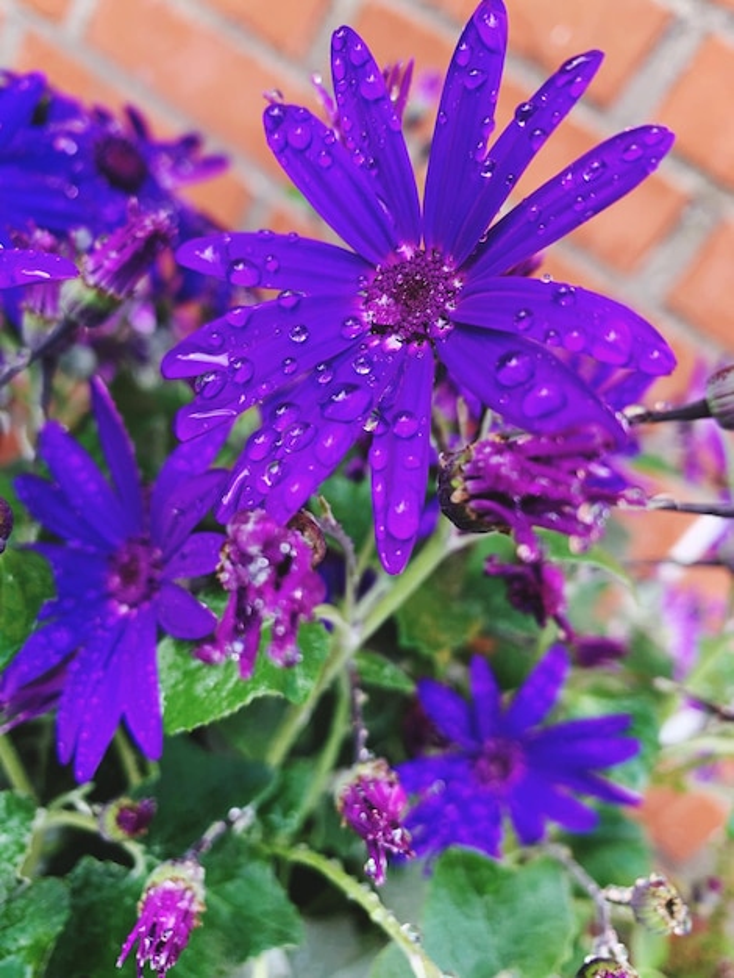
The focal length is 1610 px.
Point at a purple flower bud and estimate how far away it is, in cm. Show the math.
Pixel: (377, 814)
Opposite edges: (366, 761), (383, 881)
Apparent span = sqrt((383 - 366)^2 + (881 - 761)^2) = 121 px
Physical span: about 1.9 cm
Distance from the camera = focal length * physical span / apparent span = 1610 * 1.9 / 121 = 25.3 cm
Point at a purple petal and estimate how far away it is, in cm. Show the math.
Pixel: (402, 461)
Opposite edges: (389, 572), (416, 350)
Apparent span = sqrt((416 - 389)^2 + (572 - 350)^2) = 224 px
Physical span: about 3.0 cm
Distance from the camera = focal length * physical span / apparent span = 1610 * 3.0 / 224 = 21.6 cm
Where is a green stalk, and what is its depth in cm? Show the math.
Pixel: (369, 908)
Opposite edges: (299, 845), (445, 977)
Apparent span = sqrt((445 - 299)^2 + (977 - 845)^2) = 197 px
Physical span: about 3.0 cm
Distance from the camera = focal length * physical span / apparent span = 1610 * 3.0 / 197 = 24.5 cm
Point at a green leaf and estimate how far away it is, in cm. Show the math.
Pixel: (225, 683)
Opposite edges: (163, 696), (325, 658)
Apparent span = sqrt((325 - 163)^2 + (696 - 658)^2) = 166 px
Physical span: about 2.5 cm
Distance from the camera = focal length * physical span / apparent span = 1610 * 2.5 / 166 = 24.2 cm
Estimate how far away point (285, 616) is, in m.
0.213
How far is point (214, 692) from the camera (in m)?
0.241
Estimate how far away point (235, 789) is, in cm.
27.2
